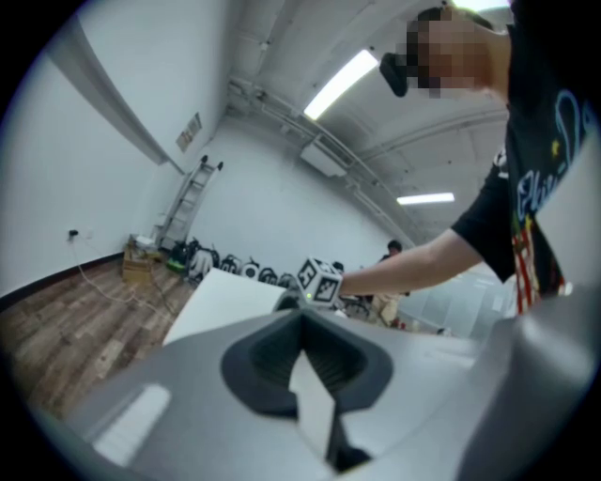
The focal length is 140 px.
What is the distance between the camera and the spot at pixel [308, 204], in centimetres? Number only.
328.3
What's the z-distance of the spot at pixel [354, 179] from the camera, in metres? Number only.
3.119
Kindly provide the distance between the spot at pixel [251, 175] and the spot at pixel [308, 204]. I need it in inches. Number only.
56.3
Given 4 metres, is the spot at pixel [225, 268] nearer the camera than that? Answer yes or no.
Yes
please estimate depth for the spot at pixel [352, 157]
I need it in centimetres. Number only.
261.9
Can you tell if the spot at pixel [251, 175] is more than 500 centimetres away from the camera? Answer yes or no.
No
